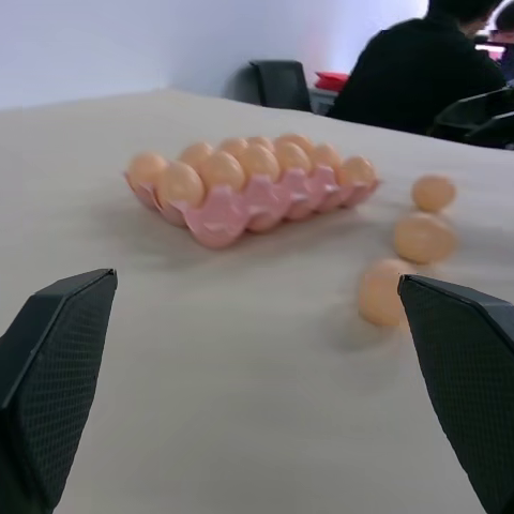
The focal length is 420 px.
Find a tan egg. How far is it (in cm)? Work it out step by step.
Pixel: (424, 240)
Opposite edges: (394, 238), (456, 238)
Apparent size = 456 - 394 = 62 px
Physical size ≈ 4.7 cm
Depth = focal length * physical size / apparent size = 420 * 4.7 / 62 = 31.8 cm
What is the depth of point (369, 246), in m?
0.348
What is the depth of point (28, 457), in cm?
6.1
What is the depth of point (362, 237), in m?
0.364
